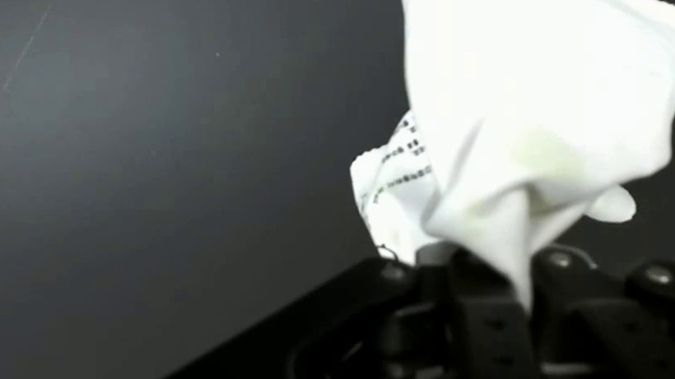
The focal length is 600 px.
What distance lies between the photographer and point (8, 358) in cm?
42.5

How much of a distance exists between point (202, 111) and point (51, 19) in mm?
97

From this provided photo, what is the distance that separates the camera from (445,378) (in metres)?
0.098

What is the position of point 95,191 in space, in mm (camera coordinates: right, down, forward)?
(-144, 1, 371)

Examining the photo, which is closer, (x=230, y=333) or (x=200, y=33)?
(x=200, y=33)

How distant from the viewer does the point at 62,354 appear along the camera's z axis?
41.6 centimetres

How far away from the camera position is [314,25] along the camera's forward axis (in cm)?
31.5

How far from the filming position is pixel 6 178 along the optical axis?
0.380 metres

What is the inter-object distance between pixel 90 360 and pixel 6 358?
6.0 cm

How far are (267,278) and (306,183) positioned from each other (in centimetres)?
6.7

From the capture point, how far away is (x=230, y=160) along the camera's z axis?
0.349 m

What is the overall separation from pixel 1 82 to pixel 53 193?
0.070 meters

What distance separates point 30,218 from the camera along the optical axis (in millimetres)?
386

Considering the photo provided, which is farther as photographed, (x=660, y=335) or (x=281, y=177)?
(x=281, y=177)

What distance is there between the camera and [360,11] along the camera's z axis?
308mm

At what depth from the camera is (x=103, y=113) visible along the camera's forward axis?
1.162 ft

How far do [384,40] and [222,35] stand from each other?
8.7 cm

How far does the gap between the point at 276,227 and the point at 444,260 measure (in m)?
0.226

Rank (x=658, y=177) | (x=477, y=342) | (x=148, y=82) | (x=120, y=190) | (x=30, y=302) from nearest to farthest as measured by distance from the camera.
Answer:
(x=477, y=342)
(x=658, y=177)
(x=148, y=82)
(x=120, y=190)
(x=30, y=302)

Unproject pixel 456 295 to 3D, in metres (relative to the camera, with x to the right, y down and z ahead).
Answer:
(0.022, 0.020, 0.111)

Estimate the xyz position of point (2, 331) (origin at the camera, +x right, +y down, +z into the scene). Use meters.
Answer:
(-0.220, 0.094, 0.418)

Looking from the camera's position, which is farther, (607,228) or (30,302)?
(30,302)

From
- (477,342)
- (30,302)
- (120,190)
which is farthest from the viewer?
(30,302)
